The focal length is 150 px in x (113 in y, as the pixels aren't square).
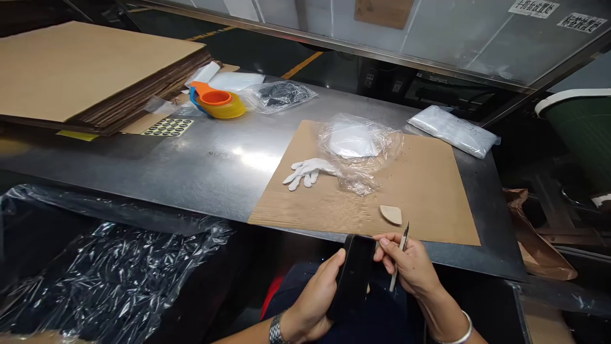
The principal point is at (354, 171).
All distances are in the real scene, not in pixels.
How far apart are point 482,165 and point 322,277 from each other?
62.1cm

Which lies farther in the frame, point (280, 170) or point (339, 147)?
point (339, 147)

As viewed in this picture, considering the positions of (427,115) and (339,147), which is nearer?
(339,147)

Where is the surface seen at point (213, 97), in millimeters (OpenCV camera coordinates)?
(-418, -293, 449)

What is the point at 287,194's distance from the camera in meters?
0.375

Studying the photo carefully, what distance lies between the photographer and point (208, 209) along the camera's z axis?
0.341 metres

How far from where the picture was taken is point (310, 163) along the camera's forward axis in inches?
15.89

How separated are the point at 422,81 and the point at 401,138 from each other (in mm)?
1594

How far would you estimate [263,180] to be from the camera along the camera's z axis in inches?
15.29

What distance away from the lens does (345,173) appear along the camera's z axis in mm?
400

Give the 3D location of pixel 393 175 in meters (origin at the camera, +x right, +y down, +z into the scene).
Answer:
(0.113, 0.013, 0.440)

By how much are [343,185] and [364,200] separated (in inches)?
3.01

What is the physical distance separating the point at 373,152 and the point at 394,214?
0.238 meters

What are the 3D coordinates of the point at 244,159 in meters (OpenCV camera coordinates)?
(-0.303, -0.046, 0.415)

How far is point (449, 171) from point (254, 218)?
0.562 meters

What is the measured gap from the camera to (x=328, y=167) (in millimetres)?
405

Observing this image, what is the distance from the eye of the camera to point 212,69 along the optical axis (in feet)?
1.680

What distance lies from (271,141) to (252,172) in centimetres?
14.0

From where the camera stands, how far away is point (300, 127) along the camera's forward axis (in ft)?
1.626

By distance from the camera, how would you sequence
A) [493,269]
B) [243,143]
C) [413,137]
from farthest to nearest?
[413,137], [243,143], [493,269]

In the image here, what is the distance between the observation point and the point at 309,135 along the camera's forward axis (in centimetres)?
47.7

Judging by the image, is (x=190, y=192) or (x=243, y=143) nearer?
(x=190, y=192)

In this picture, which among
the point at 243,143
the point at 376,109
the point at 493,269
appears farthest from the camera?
the point at 376,109
